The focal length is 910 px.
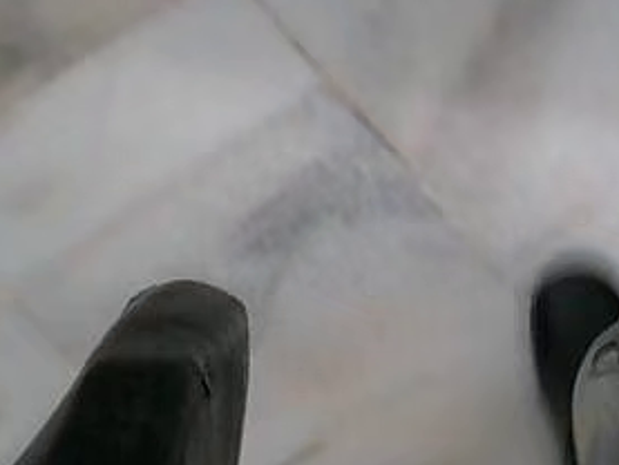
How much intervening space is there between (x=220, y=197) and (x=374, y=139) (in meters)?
0.117

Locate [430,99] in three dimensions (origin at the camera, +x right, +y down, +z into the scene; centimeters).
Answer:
(8.6, -9.1, 63.5)

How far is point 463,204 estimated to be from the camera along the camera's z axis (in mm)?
627

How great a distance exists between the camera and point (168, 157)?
670mm

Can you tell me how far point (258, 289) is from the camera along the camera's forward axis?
2.146 ft

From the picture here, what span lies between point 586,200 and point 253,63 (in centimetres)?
25.1

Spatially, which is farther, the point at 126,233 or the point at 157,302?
the point at 126,233

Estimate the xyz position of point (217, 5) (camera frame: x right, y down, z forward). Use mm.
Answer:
(-62, -160, 668)

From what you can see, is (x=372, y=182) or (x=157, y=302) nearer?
(x=157, y=302)

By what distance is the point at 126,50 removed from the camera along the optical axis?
26.77 inches

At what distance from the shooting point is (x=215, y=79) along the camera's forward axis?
0.666 m

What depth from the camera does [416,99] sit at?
0.637 metres

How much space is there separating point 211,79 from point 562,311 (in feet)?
0.968

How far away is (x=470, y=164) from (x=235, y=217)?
6.66 inches

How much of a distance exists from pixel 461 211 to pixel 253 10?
0.206 m

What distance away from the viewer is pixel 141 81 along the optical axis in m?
0.677

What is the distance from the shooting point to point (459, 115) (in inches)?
24.84

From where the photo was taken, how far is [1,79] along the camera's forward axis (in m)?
0.698

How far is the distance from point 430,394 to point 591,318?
0.121 meters

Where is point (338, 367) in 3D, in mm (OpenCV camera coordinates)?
(23, 95, 640)
